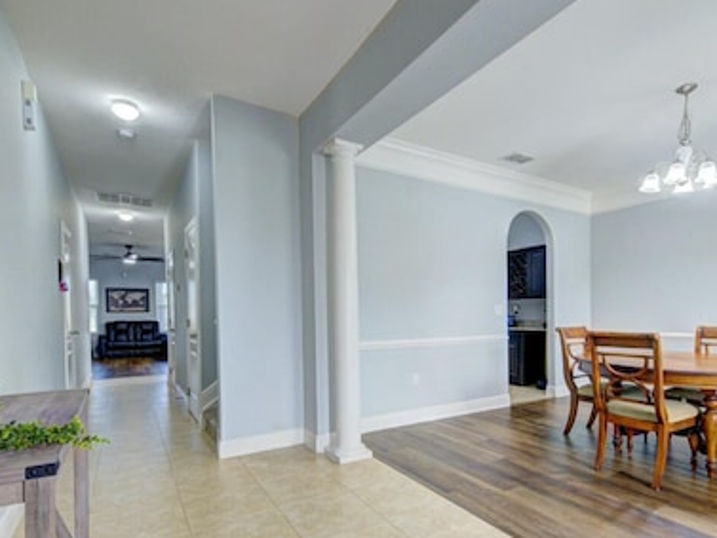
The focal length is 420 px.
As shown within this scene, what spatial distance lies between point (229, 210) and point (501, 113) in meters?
2.20

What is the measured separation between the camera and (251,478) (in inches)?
109

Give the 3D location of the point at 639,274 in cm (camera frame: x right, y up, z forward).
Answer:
(347, -8, 470)

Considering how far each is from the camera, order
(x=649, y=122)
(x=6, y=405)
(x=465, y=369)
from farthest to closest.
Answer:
1. (x=465, y=369)
2. (x=649, y=122)
3. (x=6, y=405)

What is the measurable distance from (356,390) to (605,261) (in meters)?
3.95

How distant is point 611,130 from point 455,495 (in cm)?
318

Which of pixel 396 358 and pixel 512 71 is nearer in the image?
pixel 512 71

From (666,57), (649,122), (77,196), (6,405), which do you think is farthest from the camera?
(77,196)

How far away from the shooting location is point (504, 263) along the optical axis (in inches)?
183

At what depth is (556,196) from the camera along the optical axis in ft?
16.6

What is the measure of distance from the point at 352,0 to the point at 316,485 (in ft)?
8.96

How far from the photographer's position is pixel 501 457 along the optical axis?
2.86 metres

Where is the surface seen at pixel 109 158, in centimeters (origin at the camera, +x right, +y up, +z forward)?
(-244, 106, 487)

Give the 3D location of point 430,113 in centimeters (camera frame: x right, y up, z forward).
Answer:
(62, 119, 339)

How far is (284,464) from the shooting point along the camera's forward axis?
117 inches

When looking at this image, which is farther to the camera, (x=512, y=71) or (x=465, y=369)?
(x=465, y=369)

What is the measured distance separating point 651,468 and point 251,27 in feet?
12.1

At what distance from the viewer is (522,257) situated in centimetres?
583

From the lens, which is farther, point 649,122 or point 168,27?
point 649,122

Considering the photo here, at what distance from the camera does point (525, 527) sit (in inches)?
74.4

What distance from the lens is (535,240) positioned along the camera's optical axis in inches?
233

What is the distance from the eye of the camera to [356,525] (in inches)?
80.9

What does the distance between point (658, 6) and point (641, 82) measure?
76cm
